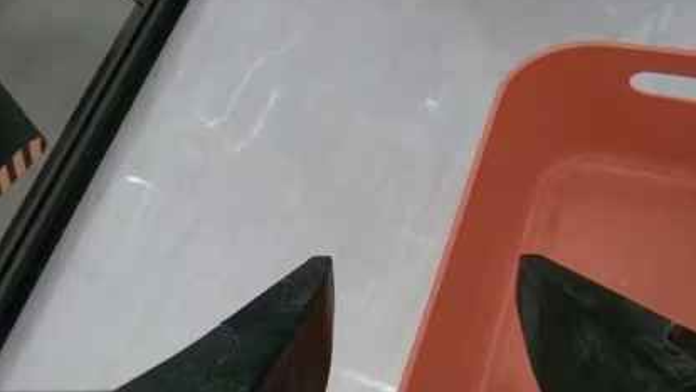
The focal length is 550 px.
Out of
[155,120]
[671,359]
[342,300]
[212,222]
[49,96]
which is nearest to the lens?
[671,359]

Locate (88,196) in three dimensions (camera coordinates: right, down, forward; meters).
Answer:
(-0.176, 0.000, 0.380)

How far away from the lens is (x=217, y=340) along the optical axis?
0.231 ft

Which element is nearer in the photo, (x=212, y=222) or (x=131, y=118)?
(x=212, y=222)

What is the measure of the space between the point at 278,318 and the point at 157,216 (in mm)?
298

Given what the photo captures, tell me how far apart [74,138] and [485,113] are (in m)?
0.275

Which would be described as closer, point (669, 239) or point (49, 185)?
point (669, 239)

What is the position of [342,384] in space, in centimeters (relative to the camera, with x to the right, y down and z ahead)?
(-0.3, 9.4, 27.5)

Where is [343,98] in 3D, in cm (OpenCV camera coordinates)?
(-0.2, -6.1, 34.1)

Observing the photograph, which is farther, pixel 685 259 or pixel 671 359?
pixel 685 259

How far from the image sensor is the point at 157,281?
0.335 meters

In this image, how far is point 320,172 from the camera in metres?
0.326

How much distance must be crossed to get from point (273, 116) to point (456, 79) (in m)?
0.119

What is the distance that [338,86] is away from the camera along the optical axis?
345 millimetres

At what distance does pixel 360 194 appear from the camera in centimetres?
31.1

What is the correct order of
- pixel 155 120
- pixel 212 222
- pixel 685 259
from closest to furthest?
pixel 685 259
pixel 212 222
pixel 155 120

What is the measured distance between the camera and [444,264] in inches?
7.82

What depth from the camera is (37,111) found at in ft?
5.591

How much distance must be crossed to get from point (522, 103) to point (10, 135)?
6.052ft

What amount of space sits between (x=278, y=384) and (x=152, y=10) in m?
0.400

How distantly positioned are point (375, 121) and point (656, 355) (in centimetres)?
27.2

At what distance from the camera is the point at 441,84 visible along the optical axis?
0.321 meters

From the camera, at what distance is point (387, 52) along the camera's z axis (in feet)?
1.124
